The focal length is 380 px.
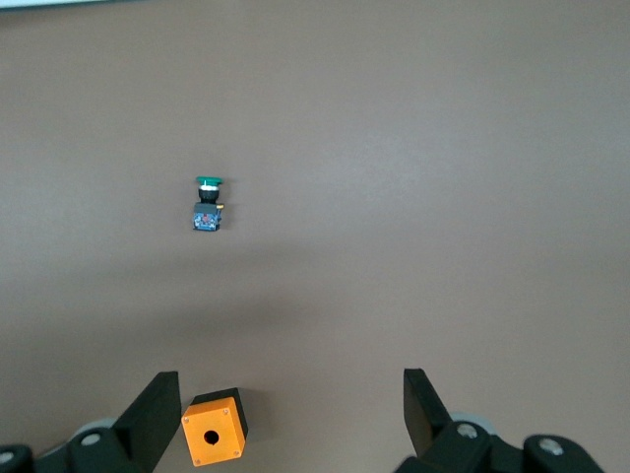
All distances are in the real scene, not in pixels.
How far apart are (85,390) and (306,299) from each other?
1.276ft

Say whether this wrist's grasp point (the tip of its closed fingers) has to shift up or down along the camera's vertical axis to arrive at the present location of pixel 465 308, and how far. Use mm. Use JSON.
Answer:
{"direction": "down", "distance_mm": 52}

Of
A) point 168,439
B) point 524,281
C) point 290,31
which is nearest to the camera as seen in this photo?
point 168,439

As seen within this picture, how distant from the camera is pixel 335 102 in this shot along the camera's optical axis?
56.6 centimetres

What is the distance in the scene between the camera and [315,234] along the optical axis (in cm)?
58.5

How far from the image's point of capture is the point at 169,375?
146mm

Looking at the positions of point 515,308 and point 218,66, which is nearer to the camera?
point 218,66

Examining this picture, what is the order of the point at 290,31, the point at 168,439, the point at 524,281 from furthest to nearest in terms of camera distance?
1. the point at 524,281
2. the point at 290,31
3. the point at 168,439

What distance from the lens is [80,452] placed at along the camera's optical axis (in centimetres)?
9.9

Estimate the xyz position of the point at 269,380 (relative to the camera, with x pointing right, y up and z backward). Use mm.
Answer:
(-77, -228, -608)

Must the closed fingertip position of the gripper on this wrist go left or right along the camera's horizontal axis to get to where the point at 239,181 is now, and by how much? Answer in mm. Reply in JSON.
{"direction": "left", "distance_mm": 107}

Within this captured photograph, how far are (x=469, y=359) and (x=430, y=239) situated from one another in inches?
7.98

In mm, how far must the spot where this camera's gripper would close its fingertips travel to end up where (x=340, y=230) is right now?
429

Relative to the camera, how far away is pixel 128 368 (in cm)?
60.5

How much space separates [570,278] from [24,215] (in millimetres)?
853

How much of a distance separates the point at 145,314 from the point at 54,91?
36.2 cm

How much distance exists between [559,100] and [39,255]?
0.829 meters

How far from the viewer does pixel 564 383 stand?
23.92 inches

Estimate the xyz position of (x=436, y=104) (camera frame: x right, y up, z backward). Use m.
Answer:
(0.178, 0.198, -0.566)

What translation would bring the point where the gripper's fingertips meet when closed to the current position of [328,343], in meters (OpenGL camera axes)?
(0.028, -0.107, -0.438)

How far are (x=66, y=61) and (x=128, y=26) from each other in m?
0.106

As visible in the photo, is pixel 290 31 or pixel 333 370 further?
pixel 333 370

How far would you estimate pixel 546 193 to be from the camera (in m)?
0.578

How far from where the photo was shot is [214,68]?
56.1 centimetres

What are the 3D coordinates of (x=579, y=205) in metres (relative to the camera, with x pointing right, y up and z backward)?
(0.402, 0.050, -0.580)

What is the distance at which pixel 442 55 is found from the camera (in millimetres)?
559

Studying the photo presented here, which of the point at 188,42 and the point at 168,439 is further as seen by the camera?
the point at 188,42
